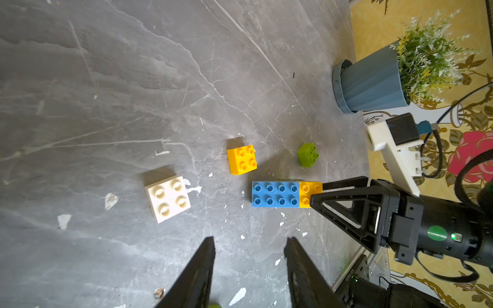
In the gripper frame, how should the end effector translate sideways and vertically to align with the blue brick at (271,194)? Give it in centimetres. right 3.2 centimetres, then down 6.6 centimetres
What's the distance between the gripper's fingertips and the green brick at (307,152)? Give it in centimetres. 24.4 centimetres
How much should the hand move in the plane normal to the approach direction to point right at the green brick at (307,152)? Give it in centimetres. right 10.8 centimetres, then down 5.5 centimetres
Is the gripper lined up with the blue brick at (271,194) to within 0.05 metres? no
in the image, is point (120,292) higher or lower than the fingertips lower
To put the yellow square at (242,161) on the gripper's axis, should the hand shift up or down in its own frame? down
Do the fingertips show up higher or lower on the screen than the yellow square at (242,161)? lower
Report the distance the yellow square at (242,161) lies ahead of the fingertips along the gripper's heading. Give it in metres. 0.126 metres
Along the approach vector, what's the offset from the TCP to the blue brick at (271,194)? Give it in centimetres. 12.0 centimetres
